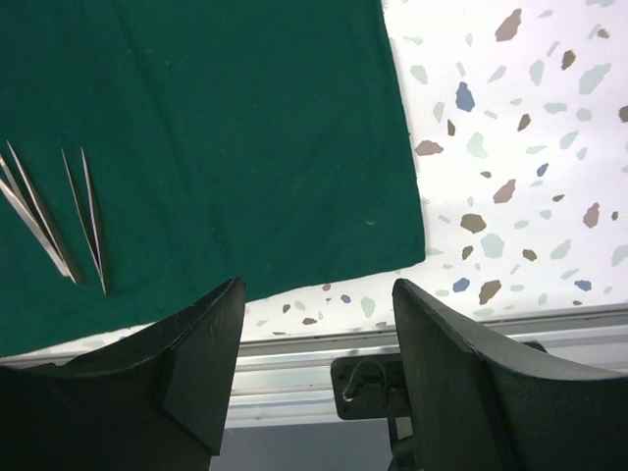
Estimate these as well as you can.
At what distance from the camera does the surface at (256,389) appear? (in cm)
39.4 centimetres.
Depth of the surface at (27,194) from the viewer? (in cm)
Around 32.8 centimetres.
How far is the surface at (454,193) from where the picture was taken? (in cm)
31.1 centimetres from the camera.
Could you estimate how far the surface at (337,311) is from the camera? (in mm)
Somewhere near 357 millimetres.
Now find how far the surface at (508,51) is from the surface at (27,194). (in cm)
It comes to 40.2 centimetres.
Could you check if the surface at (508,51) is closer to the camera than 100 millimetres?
nope
